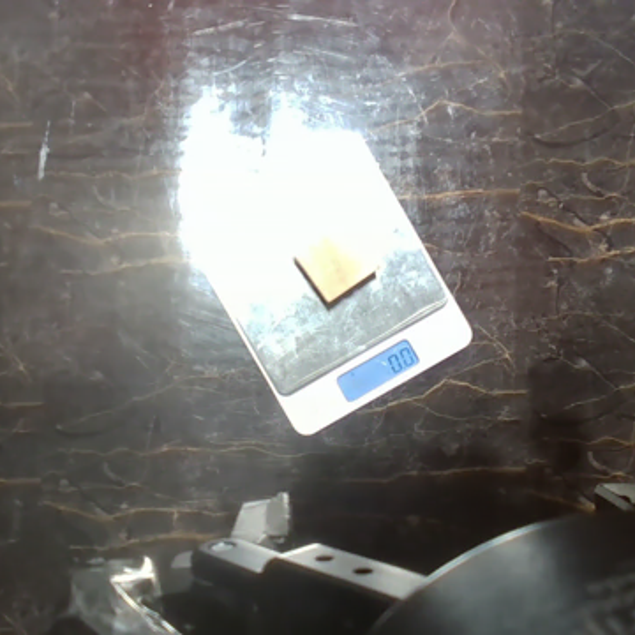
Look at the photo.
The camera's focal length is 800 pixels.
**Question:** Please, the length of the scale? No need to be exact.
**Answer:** 17 centimetres.

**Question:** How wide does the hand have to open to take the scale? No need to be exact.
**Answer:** 11 centimetres.

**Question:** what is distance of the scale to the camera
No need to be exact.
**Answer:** 42 centimetres.

